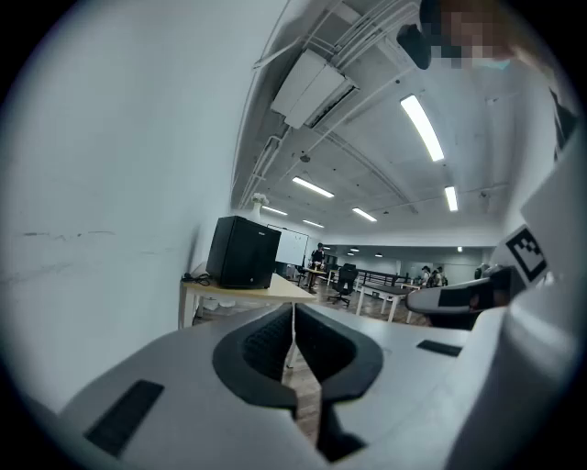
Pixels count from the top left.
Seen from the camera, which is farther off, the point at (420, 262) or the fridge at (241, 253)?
It's the point at (420, 262).
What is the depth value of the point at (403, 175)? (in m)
2.921m from the camera.
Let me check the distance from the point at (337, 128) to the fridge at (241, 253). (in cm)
Close to 283.2cm.
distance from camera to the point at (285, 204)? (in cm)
Its depth is about 546.2cm.
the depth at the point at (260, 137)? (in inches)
The depth is 113.5in.
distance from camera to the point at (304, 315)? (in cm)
Roughly 9.4cm from the viewpoint.
